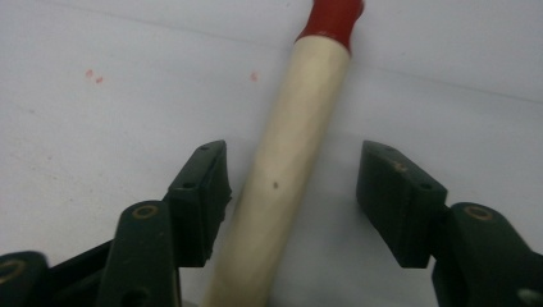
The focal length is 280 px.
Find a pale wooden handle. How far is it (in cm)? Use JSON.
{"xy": [250, 256], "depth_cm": 9.7}
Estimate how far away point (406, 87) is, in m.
0.125
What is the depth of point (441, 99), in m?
0.124
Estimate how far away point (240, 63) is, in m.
0.129
